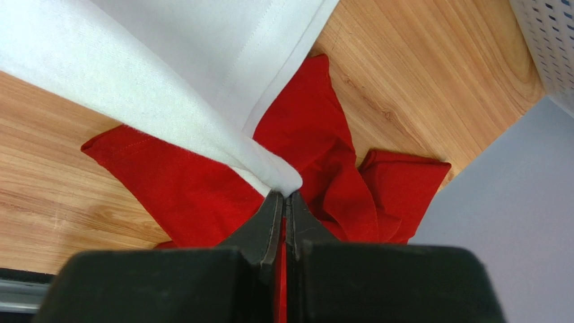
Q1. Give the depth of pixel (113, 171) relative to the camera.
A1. 191mm

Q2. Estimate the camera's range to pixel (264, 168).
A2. 137mm

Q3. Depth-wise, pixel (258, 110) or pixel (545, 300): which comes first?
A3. pixel (258, 110)

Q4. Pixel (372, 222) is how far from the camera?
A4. 213mm

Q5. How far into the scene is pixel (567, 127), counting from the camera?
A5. 323mm

